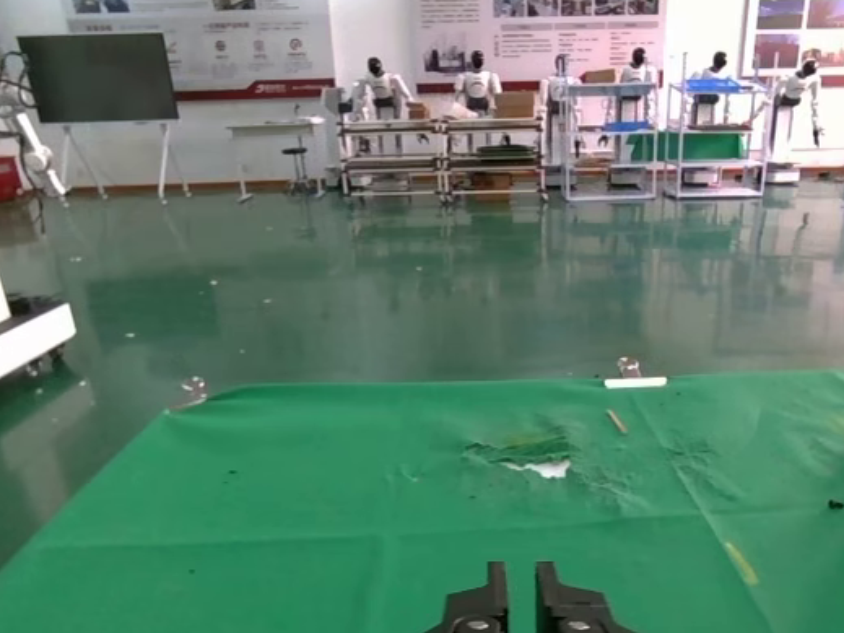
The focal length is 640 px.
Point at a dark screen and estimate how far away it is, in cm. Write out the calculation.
Location: (100, 77)
Endpoints: (97, 35), (99, 121)
Size in the image = √((99 - 97)² + (121 - 35)²) = 86 px
Physical size ≈ 64.8 cm
Distance from the camera = focal length × physical size / size in the image = 640 × 64.8 / 86 = 482.2 cm
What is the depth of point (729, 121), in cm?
503.1
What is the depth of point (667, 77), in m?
5.279
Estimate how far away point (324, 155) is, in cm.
537.3
